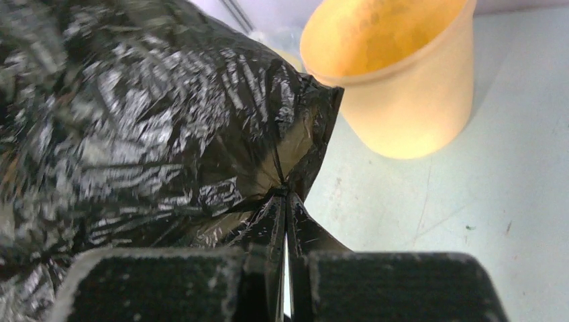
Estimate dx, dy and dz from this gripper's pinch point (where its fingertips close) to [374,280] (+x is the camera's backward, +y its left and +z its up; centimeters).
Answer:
(11.7, -1.1, 0.4)

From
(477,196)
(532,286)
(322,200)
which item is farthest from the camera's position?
(322,200)

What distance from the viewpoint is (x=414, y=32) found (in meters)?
0.520

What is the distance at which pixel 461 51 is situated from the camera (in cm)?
35.0

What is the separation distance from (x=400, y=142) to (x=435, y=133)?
0.054 meters

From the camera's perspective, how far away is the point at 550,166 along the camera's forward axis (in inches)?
16.10

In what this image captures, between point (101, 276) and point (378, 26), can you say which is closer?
point (101, 276)

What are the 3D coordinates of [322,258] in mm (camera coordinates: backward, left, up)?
(-34, -4, -12)

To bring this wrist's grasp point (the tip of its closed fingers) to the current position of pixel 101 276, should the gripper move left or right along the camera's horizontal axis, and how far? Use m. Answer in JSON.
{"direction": "left", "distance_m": 0.019}

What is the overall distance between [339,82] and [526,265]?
340 mm

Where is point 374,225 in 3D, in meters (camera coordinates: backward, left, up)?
(-0.501, -0.152, -0.112)

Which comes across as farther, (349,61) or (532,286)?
(349,61)

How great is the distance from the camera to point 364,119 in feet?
1.408

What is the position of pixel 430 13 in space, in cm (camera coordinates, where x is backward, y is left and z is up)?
(-47.1, -23.6, 24.3)

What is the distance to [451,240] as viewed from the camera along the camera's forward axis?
430 mm

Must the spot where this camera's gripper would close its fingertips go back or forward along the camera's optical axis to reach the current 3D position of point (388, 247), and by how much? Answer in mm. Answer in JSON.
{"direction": "forward", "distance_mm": 324}

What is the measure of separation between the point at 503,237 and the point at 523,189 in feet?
0.254

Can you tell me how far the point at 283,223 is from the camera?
0.099m

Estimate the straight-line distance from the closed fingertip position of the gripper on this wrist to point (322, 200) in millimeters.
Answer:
442

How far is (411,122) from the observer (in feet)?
1.358

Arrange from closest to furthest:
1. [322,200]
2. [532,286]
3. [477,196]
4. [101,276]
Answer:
1. [101,276]
2. [532,286]
3. [477,196]
4. [322,200]

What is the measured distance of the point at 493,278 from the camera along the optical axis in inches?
15.07

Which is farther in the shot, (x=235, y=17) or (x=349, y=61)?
(x=235, y=17)

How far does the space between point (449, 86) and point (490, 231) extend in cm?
21.6

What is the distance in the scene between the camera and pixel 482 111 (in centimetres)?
49.7

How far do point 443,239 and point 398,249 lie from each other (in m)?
0.068

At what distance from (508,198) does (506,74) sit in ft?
0.767
